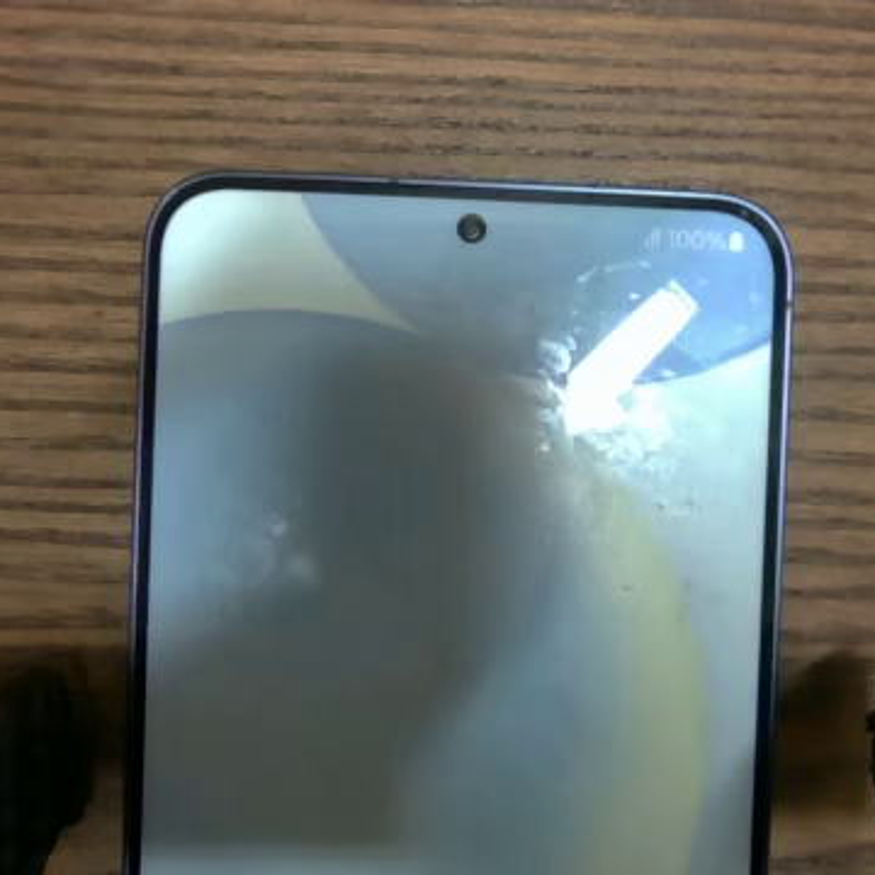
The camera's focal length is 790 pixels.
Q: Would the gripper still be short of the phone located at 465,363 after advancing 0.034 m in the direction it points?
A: No.
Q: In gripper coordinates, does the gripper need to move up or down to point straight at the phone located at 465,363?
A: Up.
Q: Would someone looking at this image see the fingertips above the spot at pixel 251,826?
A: Yes.
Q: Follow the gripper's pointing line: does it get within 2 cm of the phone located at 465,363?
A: No.
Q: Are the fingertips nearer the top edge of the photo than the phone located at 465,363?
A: No.
